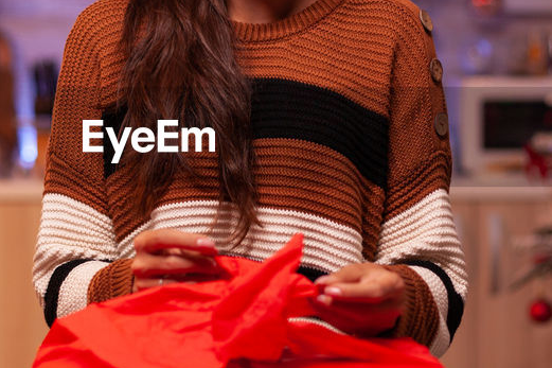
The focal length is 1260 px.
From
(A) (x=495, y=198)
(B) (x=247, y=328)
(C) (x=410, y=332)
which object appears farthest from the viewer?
(A) (x=495, y=198)

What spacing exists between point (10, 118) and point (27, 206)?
54cm

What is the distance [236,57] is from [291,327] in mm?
333

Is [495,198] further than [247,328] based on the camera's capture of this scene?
Yes

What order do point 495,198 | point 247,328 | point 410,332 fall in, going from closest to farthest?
point 247,328, point 410,332, point 495,198

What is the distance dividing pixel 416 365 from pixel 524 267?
2.32m

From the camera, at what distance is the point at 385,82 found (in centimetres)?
123

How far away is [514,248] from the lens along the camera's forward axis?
321 centimetres

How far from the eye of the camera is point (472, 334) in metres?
3.21

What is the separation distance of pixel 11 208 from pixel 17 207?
2cm

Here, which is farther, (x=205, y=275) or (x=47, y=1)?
(x=47, y=1)

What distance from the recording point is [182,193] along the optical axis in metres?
1.17

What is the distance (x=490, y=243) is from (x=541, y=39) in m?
0.78

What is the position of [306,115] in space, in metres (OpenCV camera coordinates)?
(0.03, -0.07, 1.19)

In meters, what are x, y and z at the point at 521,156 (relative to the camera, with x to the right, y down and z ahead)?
(0.66, -0.07, 3.39)

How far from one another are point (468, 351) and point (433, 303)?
84.3 inches

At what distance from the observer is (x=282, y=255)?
3.12 ft

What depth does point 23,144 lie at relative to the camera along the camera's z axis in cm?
353

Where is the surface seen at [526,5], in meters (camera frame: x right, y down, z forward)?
(0.73, -0.52, 3.70)

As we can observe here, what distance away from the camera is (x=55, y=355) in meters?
0.98

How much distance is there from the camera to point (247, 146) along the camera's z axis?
117 cm

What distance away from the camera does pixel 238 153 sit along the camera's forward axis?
3.81 feet

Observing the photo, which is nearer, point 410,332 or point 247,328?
point 247,328
